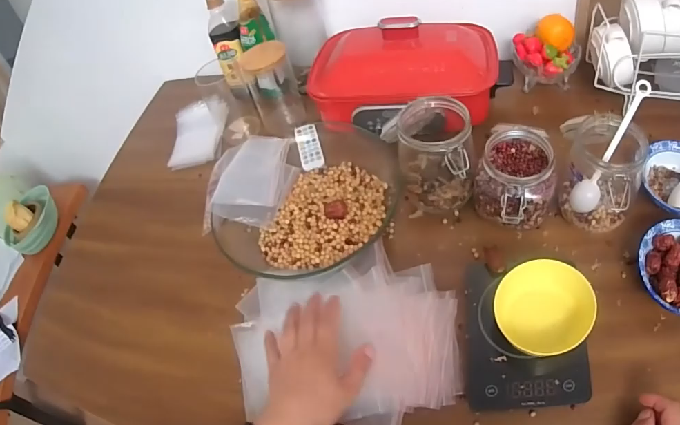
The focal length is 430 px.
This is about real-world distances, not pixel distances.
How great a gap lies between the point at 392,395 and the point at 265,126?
0.56m

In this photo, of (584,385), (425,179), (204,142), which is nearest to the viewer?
(584,385)

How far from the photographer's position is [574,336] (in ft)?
1.38

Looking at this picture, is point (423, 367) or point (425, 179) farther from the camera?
point (425, 179)

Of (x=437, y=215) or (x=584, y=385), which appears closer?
(x=584, y=385)

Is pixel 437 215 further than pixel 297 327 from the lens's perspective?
Yes

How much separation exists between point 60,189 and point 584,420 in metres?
1.69

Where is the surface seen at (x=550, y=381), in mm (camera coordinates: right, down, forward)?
(228, 199, 413)

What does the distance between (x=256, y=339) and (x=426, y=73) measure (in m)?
0.46

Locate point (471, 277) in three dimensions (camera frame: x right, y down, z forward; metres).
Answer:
(0.168, 0.087, 0.532)

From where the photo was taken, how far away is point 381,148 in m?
0.66

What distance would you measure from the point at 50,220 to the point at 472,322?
134.9cm

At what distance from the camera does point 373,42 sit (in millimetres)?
695

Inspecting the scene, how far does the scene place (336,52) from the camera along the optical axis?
0.72 m

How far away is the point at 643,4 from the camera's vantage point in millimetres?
479

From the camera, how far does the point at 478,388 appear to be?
43.9 centimetres

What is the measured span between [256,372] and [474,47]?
1.985ft

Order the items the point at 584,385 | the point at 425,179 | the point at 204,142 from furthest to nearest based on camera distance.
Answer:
1. the point at 204,142
2. the point at 425,179
3. the point at 584,385

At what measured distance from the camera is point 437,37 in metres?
0.66

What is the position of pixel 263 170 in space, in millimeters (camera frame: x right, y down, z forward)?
(-119, -64, 652)

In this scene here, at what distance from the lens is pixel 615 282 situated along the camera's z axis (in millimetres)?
467

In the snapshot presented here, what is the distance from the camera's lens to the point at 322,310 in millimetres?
510

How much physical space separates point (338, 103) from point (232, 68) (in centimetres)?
26.8
